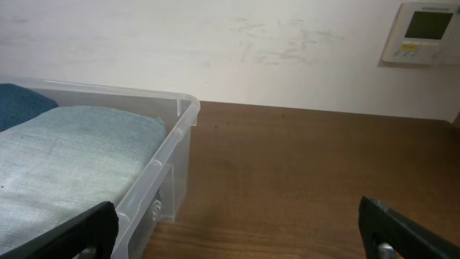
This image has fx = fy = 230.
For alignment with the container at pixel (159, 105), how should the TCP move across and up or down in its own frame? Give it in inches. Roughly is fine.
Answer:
4 inches to the left and 1 inch down
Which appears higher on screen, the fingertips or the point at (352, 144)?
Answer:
The point at (352, 144)
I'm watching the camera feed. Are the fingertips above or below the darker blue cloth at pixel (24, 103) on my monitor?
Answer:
Below
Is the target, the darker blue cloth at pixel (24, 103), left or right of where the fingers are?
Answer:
Left
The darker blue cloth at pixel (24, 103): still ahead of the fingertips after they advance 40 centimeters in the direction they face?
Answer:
No
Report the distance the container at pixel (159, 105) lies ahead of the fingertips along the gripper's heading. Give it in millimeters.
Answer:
220 millimeters
